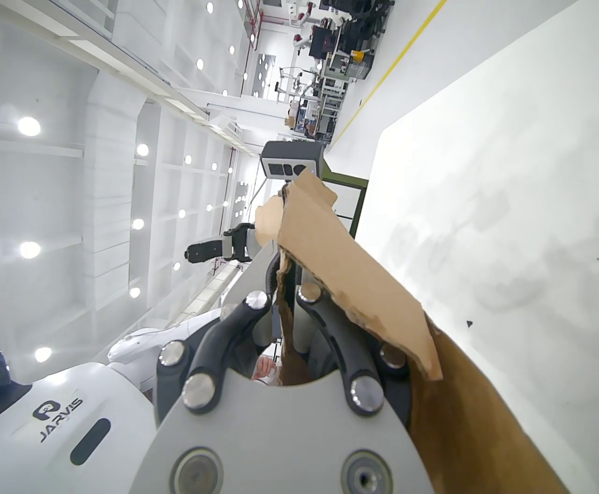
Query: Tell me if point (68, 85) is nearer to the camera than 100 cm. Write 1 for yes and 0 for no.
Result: 0
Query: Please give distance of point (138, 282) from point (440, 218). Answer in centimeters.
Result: 544.0 cm
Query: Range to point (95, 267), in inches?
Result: 142.1 in
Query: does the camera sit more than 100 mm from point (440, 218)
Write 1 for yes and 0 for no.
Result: 1
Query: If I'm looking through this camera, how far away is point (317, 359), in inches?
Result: 3.3 in
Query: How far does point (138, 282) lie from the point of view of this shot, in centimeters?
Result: 440.2 cm
